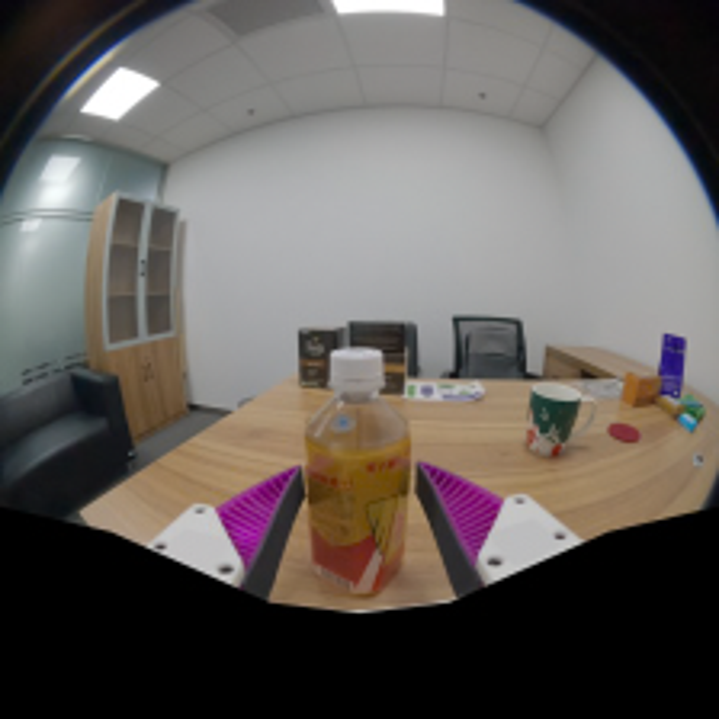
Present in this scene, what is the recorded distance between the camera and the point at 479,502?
96mm

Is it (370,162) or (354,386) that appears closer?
(354,386)

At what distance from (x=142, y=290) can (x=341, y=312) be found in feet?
4.918

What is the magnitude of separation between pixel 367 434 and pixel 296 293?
5.954 ft

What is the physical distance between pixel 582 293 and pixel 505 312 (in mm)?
658

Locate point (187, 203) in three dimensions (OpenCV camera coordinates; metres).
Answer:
(-1.508, -1.339, 1.797)

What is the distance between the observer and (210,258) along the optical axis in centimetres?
187.4

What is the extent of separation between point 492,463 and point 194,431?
6.942ft

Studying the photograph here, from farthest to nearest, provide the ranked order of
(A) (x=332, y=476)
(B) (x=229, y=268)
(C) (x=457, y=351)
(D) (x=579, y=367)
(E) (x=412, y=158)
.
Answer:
(B) (x=229, y=268)
(E) (x=412, y=158)
(C) (x=457, y=351)
(D) (x=579, y=367)
(A) (x=332, y=476)

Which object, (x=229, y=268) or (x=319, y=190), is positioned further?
(x=229, y=268)

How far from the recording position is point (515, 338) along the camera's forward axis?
1382mm

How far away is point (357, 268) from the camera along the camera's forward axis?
1.747 meters

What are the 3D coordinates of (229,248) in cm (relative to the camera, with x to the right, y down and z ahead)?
(-99.5, -82.5, 183.7)

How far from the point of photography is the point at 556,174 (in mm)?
1348

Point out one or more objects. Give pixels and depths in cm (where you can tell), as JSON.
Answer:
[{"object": "table", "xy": [178, 473], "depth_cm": 29.7}, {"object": "bottle", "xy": [357, 489], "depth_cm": 13.9}, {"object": "paper cup", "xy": [556, 418], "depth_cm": 31.9}, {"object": "purple box", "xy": [672, 361]}]

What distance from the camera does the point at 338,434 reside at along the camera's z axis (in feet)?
0.465

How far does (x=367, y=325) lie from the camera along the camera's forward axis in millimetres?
632

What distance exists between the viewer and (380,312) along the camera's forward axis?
1785 millimetres
